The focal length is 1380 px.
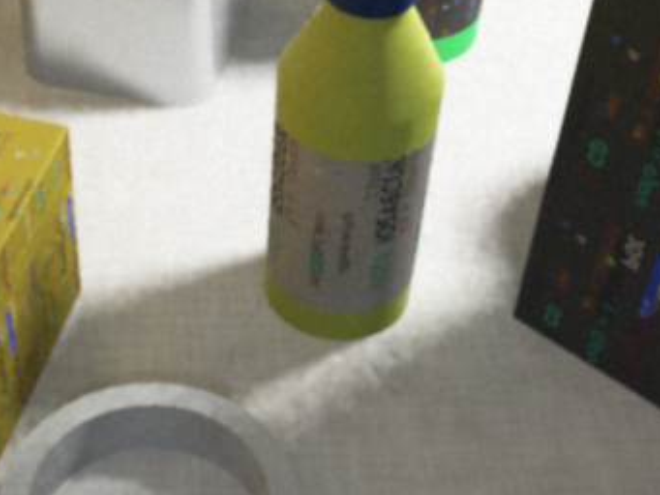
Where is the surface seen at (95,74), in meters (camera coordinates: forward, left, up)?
(0.606, 0.103, 0.076)

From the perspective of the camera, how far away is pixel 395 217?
480 millimetres

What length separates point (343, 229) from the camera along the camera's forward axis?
1.567 feet

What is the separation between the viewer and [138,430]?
0.466m

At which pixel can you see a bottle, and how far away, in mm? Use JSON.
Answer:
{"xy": [353, 145], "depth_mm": 452}

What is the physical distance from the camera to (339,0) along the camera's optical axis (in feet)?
1.423

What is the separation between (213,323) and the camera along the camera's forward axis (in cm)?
51.9

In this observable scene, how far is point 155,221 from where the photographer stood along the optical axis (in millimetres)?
557

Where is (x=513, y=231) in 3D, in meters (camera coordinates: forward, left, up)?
(0.568, -0.074, 0.007)

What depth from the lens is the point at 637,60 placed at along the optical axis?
0.433 meters

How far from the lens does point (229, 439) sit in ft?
1.500
